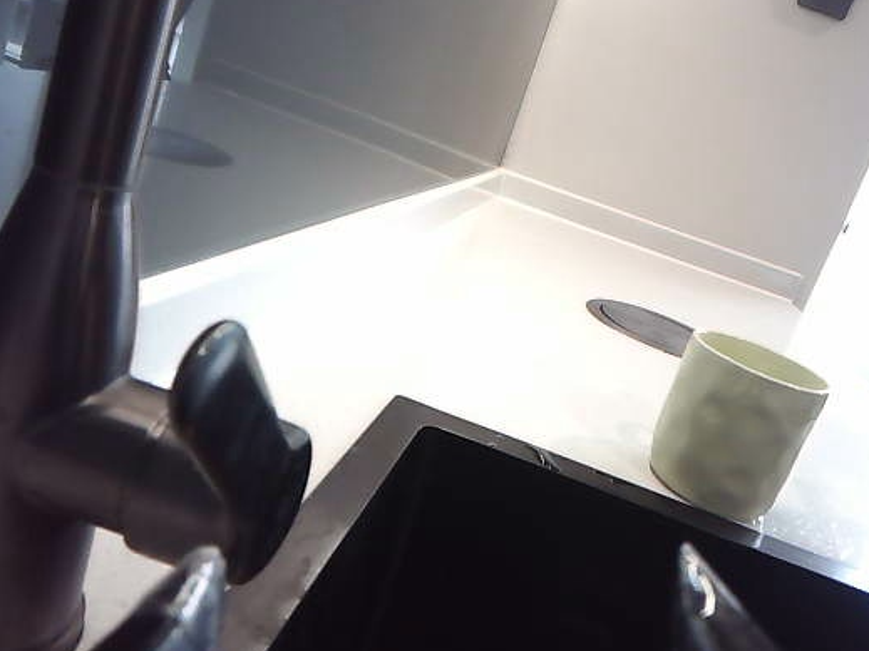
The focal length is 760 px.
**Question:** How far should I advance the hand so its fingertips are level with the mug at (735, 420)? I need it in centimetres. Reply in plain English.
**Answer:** The mug at (735, 420) lies ahead of the gripper tips, along the gripper axis, by 29 centimetres.

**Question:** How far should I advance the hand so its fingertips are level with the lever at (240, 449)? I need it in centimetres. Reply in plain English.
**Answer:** The lever at (240, 449) lies ahead of the gripper tips, along the gripper axis, by 5 centimetres.

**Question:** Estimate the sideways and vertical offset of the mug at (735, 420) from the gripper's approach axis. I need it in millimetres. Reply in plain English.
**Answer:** To line the gripper up with the mug at (735, 420) in its own frame, it should move 136 millimetres right and 218 millimetres down.

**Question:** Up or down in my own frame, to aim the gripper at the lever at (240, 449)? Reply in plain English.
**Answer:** In the gripper's frame, the vertical direction toward the lever at (240, 449) is down.

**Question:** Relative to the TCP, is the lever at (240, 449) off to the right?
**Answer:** no

